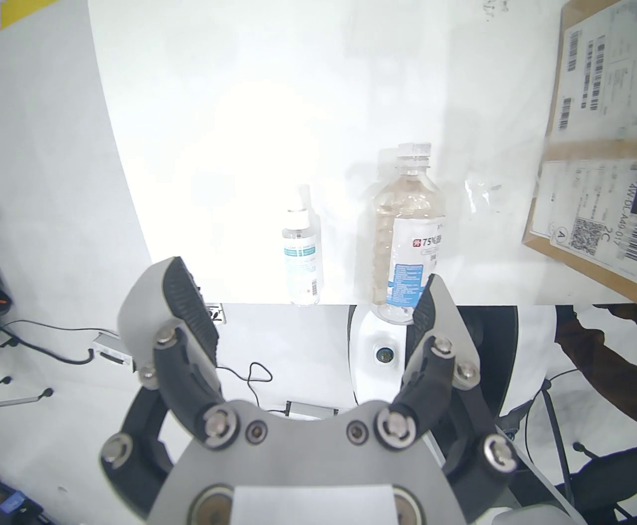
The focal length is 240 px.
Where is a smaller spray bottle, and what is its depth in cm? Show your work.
Position in the image: (299, 237)
Endpoints: (294, 188), (305, 305)
Size in the image = √((305 - 294)² + (305 - 188)²) = 118 px
Real size ≈ 13.8 cm
Distance = focal length · real size / size in the image = 240 · 13.8 / 118 = 28.1 cm
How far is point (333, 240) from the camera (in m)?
0.29
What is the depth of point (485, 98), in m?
0.22
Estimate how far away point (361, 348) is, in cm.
69.3
